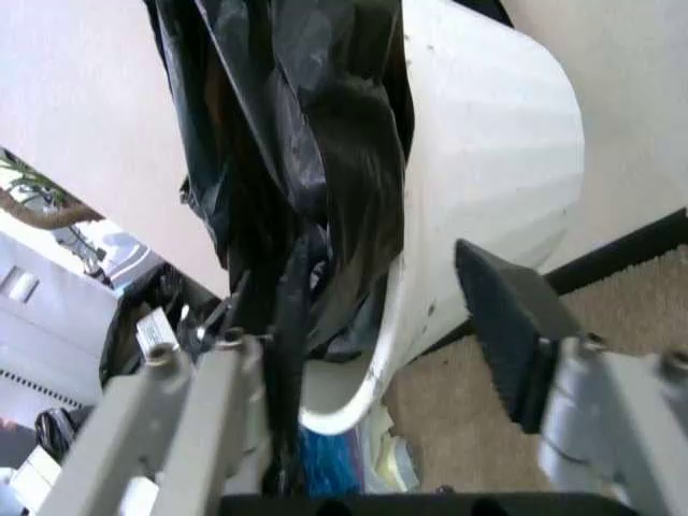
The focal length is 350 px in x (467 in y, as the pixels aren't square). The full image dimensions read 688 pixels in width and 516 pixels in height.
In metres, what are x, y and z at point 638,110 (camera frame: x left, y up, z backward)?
(-0.362, 0.139, -0.417)

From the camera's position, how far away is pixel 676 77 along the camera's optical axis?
389 mm

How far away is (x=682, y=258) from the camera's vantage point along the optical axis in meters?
0.508

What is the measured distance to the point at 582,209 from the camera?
1.696ft

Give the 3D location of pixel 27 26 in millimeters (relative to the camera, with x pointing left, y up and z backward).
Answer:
(426, 243, -477)

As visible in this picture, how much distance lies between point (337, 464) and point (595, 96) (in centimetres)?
62.1

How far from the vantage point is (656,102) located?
0.408 meters

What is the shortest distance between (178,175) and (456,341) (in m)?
0.604

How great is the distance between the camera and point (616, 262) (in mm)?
560

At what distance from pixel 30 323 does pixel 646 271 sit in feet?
5.049

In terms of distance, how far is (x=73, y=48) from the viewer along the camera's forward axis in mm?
486

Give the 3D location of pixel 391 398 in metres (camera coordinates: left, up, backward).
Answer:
(-0.127, -0.244, -0.840)

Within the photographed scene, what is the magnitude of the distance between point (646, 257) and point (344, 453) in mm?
581

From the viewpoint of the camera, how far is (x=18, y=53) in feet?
1.654

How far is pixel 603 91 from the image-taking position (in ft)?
1.350

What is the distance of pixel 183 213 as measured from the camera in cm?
66.5
